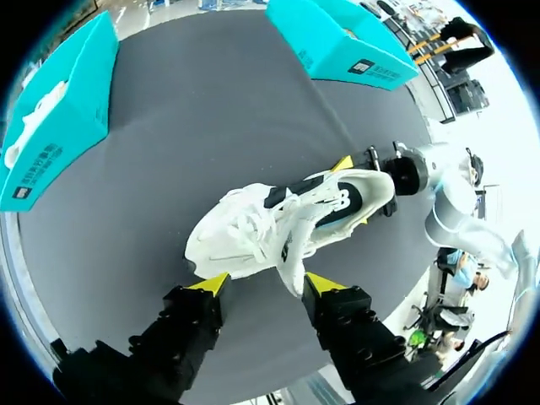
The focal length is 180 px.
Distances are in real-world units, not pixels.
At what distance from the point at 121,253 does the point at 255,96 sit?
0.339 meters

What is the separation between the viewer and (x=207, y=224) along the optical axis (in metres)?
0.199

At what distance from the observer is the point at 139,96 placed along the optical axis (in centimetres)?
20.3

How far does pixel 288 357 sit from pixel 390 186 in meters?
0.377

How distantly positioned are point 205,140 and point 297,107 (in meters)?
0.172

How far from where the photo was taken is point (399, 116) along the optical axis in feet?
1.280

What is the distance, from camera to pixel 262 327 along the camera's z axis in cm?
26.3

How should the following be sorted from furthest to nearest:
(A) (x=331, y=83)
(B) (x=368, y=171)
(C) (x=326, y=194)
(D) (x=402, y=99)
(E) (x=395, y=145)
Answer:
1. (D) (x=402, y=99)
2. (A) (x=331, y=83)
3. (E) (x=395, y=145)
4. (B) (x=368, y=171)
5. (C) (x=326, y=194)

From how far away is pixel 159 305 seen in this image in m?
0.216

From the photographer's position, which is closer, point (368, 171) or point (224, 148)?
point (368, 171)

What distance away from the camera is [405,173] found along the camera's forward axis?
229mm

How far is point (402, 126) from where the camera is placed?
1.279ft

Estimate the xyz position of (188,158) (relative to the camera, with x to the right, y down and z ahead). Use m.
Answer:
(-0.116, -0.071, 0.235)

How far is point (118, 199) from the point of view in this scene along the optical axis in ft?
0.662

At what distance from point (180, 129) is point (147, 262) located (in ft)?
0.684

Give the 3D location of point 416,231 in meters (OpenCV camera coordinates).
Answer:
(0.448, 0.075, 0.399)

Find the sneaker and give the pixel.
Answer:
[287,219]

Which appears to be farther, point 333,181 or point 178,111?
point 178,111
